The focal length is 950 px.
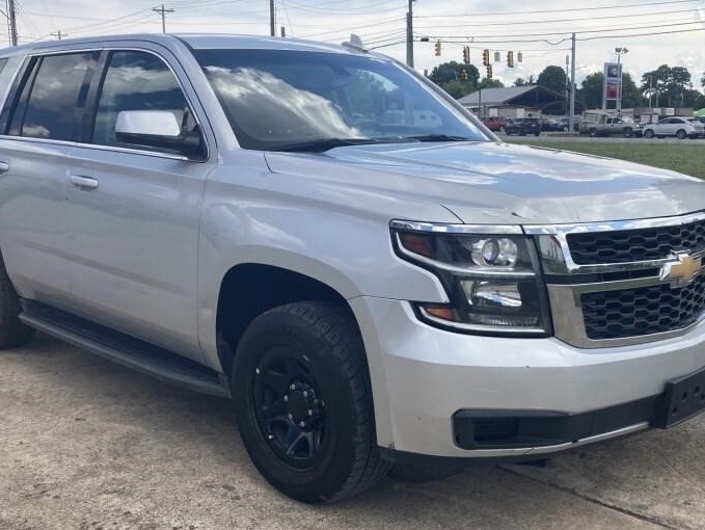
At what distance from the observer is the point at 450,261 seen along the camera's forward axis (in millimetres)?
3059

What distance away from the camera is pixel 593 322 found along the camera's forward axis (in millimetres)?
3155

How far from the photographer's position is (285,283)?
381 centimetres

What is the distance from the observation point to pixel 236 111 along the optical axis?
4.06m

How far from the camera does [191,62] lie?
422 centimetres

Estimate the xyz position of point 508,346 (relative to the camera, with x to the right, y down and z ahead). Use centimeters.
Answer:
(50, 26, 303)

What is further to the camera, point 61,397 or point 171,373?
point 61,397

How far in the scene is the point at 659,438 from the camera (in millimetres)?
4395

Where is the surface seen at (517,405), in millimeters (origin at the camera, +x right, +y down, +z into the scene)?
(534, 454, 3033)

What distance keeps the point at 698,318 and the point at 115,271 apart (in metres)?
2.57

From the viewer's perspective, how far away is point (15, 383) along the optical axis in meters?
5.22

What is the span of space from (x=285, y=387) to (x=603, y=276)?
1235 millimetres

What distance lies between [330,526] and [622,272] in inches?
54.7

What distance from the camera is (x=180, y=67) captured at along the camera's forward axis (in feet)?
13.9

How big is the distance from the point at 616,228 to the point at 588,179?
323 millimetres

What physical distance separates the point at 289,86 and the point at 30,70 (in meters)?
1.90

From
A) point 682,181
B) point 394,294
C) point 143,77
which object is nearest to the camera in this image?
point 394,294

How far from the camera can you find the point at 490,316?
3062 mm

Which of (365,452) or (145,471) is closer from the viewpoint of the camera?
(365,452)

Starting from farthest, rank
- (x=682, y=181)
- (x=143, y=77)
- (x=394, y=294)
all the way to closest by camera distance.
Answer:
(x=143, y=77)
(x=682, y=181)
(x=394, y=294)

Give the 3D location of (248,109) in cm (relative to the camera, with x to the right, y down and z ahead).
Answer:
(-44, -66, 409)

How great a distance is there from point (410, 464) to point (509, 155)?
1.50m

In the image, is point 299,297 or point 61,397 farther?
point 61,397
